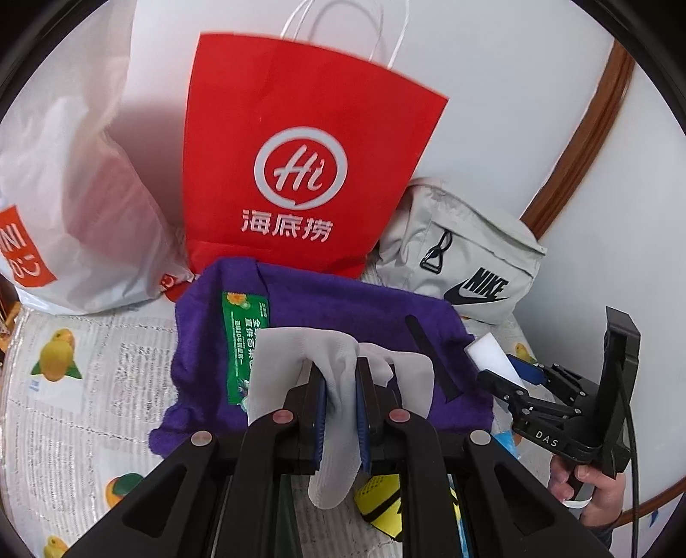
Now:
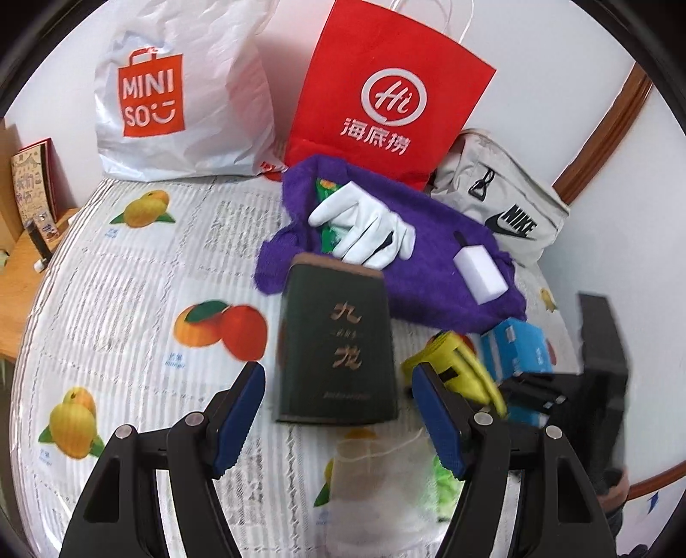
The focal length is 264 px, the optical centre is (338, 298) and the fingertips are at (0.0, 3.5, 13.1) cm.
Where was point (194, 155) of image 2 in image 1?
[79, 298]
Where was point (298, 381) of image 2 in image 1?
out of view
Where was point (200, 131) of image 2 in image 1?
[72, 277]
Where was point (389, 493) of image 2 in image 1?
out of view
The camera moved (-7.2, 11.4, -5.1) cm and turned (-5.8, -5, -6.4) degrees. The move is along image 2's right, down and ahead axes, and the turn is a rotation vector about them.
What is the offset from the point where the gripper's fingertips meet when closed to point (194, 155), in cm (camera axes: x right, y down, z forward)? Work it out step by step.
Same point in image 1: (79, 298)
Lens distortion: too large to triangulate
Estimated depth ≈ 22.9 cm
Right of the camera ≈ -15.9 cm
Down from the camera ≈ -15.9 cm
Offset = (right, down, depth) - fingertips = (-15.9, -15.9, 22.9) - (0.0, 3.5, 13.1) = (-15.9, -19.4, 9.8) cm
Between the fingers? no
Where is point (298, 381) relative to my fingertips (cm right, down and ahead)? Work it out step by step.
Same point in image 1: out of view, so can't triangulate
Estimated depth ≈ 14.7 cm
Right of the camera ≈ -2.3 cm
Down from the camera ≈ 4.9 cm
Offset = (right, down, depth) - fingertips = (-2.3, 4.9, 14.7) - (0.0, 3.5, 13.1) = (-2.3, 1.4, 1.6) cm
Between the fingers? maybe
